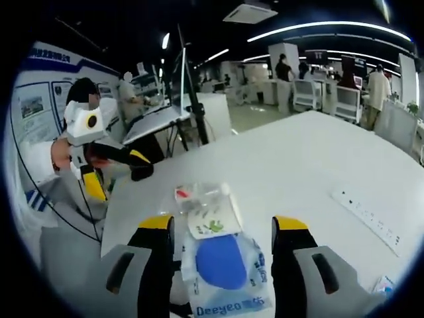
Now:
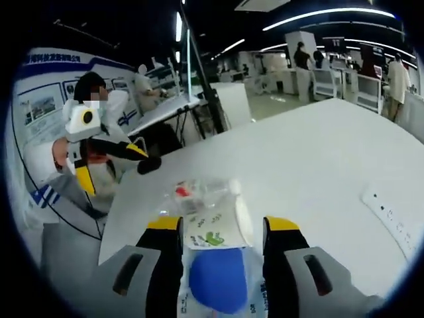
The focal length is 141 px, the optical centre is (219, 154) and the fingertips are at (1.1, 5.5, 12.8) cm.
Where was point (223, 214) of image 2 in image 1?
[220, 207]
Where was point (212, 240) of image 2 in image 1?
[214, 227]
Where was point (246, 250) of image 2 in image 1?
[239, 236]
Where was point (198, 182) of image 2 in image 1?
[195, 185]
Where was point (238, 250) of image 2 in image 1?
[231, 237]
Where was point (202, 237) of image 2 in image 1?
[206, 226]
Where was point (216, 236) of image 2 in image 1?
[218, 223]
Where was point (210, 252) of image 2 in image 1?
[211, 240]
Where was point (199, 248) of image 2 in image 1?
[202, 237]
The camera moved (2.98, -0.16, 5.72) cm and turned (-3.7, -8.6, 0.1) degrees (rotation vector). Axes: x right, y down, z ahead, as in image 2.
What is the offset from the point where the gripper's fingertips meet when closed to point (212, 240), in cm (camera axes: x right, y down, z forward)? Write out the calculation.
Same point in image 1: (214, 227)
Lens distortion: too large to triangulate
Depth ≈ 14.0 cm
Right of the camera ≈ -0.8 cm
Down from the camera ≈ 10.0 cm
From the fingertips = (right, down, depth) − fingertips = (-0.8, 10.0, 14.0) − (1.1, 5.5, 12.8) = (-1.9, 4.5, 1.2) cm
Would the fingertips close on that exact spot? no
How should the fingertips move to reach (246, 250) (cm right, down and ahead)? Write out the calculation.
Same point in image 1: (239, 236)
Lens distortion: too large to triangulate
Depth ≈ 16.1 cm
Right of the camera ≈ 3.9 cm
Down from the camera ≈ 13.4 cm
From the fingertips = (right, down, depth) − fingertips = (3.9, 13.4, 16.1) − (1.1, 5.5, 12.8) = (2.8, 7.9, 3.3) cm
Would the fingertips close on that exact spot? no
